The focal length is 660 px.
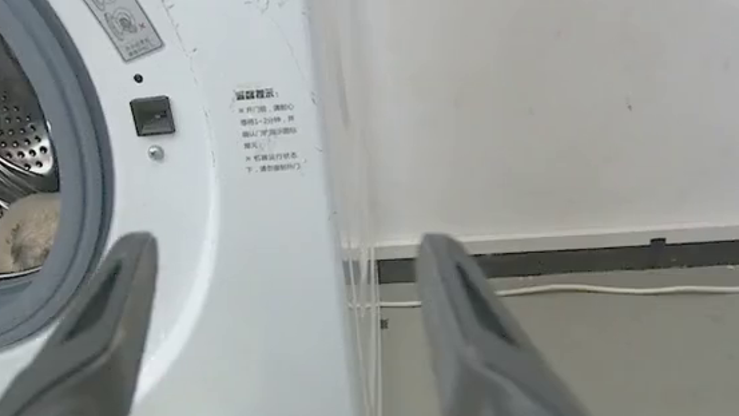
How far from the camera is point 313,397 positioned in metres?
0.42

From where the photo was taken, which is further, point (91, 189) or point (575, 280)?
point (575, 280)

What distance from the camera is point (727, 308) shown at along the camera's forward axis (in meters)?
0.92

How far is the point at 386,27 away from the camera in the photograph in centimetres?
85.3

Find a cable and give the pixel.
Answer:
(687, 285)

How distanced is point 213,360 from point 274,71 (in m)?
0.19

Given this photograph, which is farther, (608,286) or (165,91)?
(608,286)

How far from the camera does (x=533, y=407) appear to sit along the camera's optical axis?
0.273ft

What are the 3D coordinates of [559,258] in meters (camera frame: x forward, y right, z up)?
(0.984, 0.265, -0.073)

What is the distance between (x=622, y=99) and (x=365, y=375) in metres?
0.58

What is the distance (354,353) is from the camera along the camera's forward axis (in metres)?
0.41

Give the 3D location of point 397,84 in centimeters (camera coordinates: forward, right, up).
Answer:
(88.6, 3.4, 16.3)

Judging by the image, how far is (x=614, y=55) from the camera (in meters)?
0.86

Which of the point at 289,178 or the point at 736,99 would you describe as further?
the point at 736,99

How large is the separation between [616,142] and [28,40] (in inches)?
30.22

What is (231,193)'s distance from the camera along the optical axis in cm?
35.1

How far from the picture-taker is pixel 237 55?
0.32 meters
